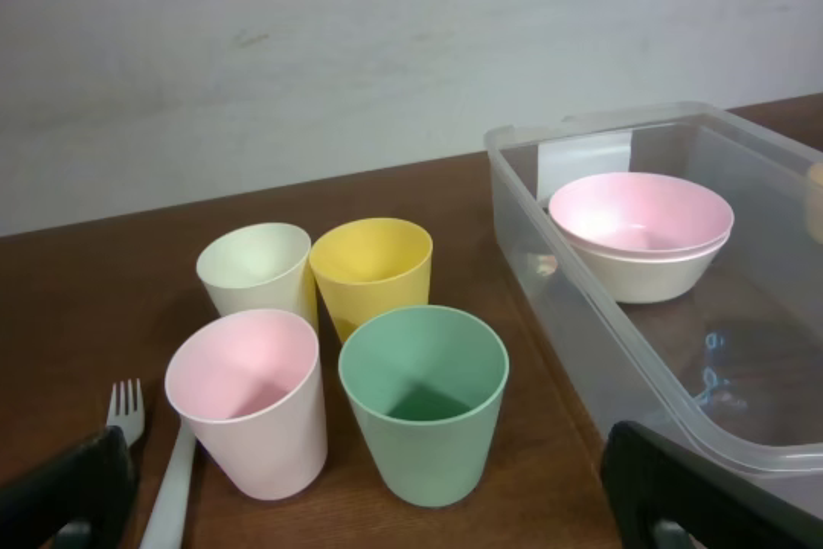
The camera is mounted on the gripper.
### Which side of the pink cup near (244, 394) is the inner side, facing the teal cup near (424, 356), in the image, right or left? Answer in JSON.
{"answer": "right"}

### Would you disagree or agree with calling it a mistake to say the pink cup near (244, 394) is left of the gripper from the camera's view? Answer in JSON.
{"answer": "disagree"}

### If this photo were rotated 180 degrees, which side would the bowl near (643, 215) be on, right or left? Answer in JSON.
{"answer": "left"}

